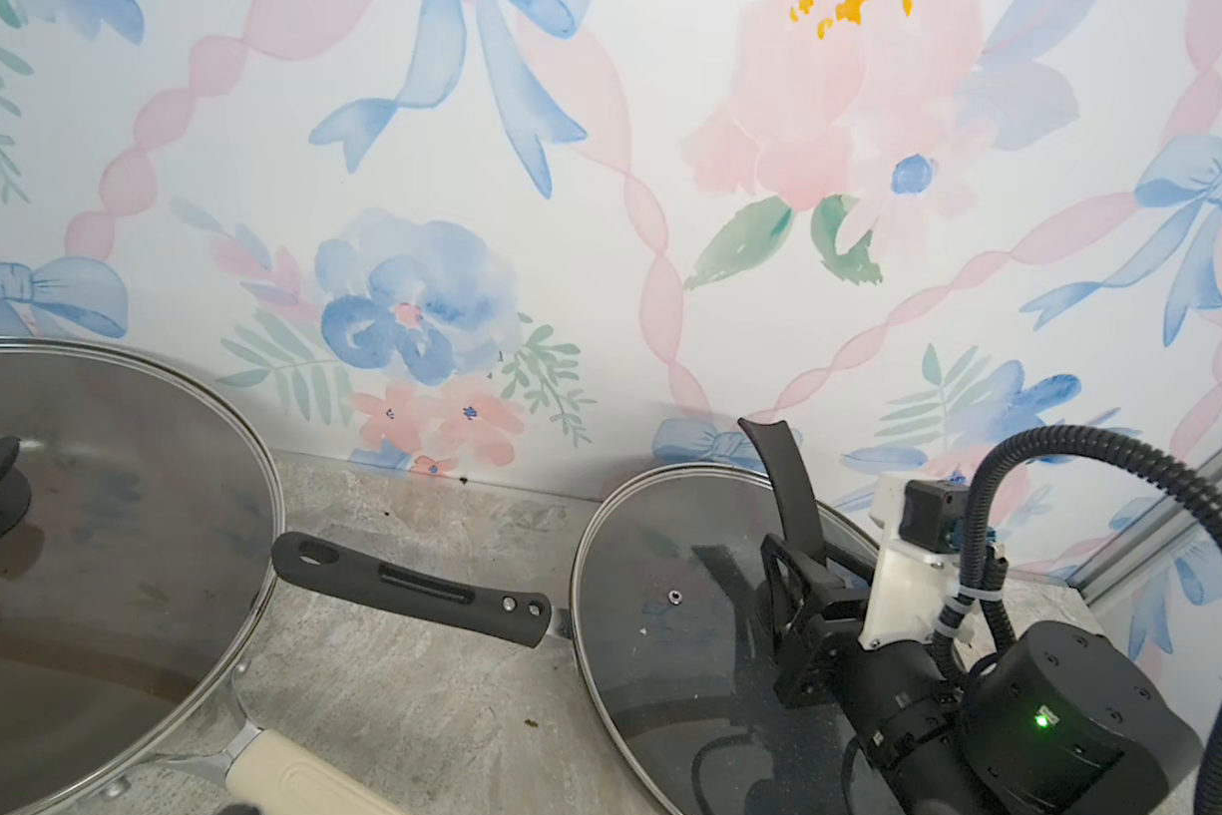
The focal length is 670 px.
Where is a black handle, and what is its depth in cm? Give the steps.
Position in the image: (319, 566)
Edges: (272, 553), (550, 625)
Apparent size = √((550 - 272)² + (625 - 553)²) = 287 px
Real size ≈ 16.4 cm
Distance = focal length × real size / apparent size = 670 × 16.4 / 287 = 38.3 cm
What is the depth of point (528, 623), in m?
0.414
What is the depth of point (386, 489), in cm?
57.2
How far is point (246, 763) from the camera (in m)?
0.316
